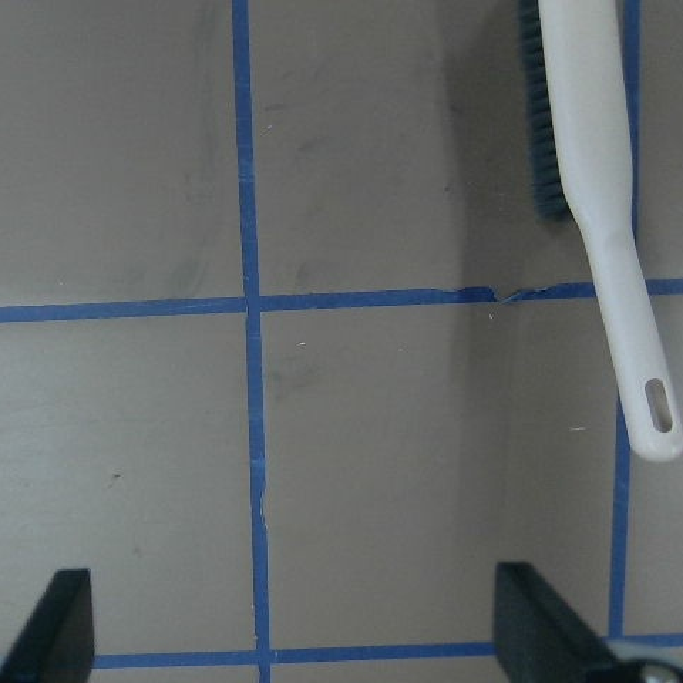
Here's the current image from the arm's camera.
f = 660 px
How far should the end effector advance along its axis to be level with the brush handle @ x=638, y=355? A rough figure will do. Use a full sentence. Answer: The approach-axis offset between the TCP and the brush handle @ x=638, y=355 is 186 millimeters.
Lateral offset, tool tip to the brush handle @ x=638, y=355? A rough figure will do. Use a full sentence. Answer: Taken left-right from the claw, the brush handle @ x=638, y=355 is located 195 millimeters right.
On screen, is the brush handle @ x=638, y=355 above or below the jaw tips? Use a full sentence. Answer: In the image, the brush handle @ x=638, y=355 is above the jaw tips.
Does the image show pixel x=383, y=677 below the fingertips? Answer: Yes.
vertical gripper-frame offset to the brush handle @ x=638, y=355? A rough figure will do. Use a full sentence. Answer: According to the wrist camera, the brush handle @ x=638, y=355 sits relative to the claw's center line at 34 millimeters up.
